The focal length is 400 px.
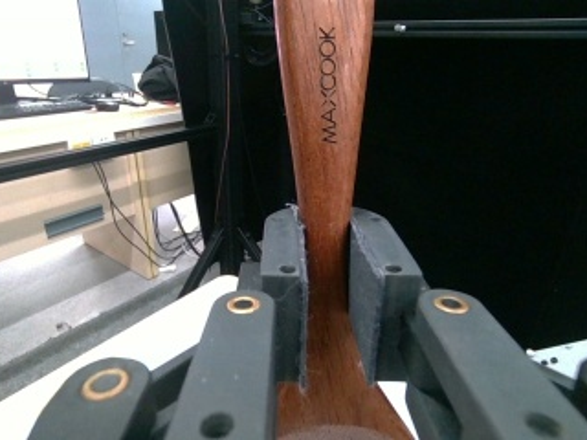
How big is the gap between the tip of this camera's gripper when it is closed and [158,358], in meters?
0.469

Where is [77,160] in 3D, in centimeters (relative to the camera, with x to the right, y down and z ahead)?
(-58.4, -16.2, 105.0)

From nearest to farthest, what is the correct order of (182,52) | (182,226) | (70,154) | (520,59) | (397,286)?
(397,286) < (520,59) < (70,154) < (182,52) < (182,226)

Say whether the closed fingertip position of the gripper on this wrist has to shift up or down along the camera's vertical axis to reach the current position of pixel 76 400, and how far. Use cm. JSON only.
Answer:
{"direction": "down", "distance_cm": 1.7}

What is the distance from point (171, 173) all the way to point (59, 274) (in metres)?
0.683

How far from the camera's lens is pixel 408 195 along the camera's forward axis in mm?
1169

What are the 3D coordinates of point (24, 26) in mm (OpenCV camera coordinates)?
(-983, -708, 1401)

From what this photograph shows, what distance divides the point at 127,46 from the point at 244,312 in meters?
4.308

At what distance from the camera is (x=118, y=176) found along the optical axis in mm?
1506

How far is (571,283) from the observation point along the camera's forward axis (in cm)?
101.4

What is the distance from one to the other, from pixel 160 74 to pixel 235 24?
2.058ft

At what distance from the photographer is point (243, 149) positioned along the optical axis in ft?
4.622

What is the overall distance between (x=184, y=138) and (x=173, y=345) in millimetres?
909

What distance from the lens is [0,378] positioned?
1.192 m

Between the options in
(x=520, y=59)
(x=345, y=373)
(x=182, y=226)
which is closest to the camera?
(x=345, y=373)

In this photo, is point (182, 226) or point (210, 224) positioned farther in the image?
point (182, 226)

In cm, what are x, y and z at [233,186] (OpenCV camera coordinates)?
(-21.8, -12.4, 144.2)

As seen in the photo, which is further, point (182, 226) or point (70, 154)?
point (182, 226)

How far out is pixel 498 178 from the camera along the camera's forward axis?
3.337ft

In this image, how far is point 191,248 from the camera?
1.956m

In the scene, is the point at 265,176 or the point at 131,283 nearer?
the point at 265,176

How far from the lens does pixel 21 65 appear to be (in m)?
1.421

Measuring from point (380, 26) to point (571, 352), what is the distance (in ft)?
3.115

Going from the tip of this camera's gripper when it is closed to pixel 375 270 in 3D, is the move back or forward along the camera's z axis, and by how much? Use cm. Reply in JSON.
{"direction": "back", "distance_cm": 3.4}

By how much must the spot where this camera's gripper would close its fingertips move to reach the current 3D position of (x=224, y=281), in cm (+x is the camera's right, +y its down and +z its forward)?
(-12.6, 10.0, 57.3)

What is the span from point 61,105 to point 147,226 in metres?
0.569

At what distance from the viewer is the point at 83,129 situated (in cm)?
129.2
